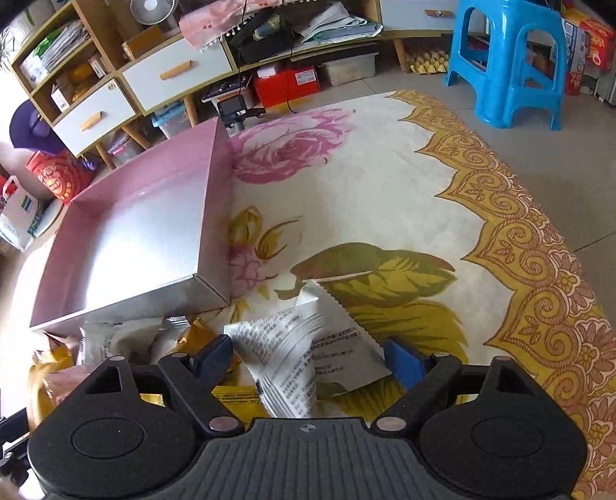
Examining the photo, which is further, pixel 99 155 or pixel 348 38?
pixel 99 155

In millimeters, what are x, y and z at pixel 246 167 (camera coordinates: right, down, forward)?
(-66, -109, 280)

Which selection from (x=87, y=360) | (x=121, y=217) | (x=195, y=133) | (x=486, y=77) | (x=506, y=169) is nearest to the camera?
(x=87, y=360)

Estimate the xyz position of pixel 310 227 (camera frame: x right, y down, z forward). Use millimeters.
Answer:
(0, -35, 223)

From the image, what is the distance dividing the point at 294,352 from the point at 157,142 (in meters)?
1.267

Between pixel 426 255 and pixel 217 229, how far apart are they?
154 millimetres

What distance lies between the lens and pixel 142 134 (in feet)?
3.154

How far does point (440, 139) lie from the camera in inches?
9.65

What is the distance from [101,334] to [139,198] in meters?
0.208

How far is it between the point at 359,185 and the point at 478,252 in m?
0.113

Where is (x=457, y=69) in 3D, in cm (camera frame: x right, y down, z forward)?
(52.6, -72.3, 72.6)

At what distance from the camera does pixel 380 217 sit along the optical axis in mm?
213

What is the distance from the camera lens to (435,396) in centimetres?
6.7

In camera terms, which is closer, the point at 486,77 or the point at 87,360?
the point at 87,360

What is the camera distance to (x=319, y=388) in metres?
0.144

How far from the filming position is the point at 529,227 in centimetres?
17.8

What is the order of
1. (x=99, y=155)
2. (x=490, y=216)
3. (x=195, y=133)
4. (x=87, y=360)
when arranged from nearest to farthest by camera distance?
(x=87, y=360), (x=490, y=216), (x=195, y=133), (x=99, y=155)

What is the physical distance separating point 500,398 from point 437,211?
17.6 centimetres

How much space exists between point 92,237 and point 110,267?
0.088m

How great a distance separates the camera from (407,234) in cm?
20.1

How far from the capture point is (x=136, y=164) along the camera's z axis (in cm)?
28.2

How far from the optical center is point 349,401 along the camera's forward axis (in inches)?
6.11

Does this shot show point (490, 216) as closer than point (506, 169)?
Yes
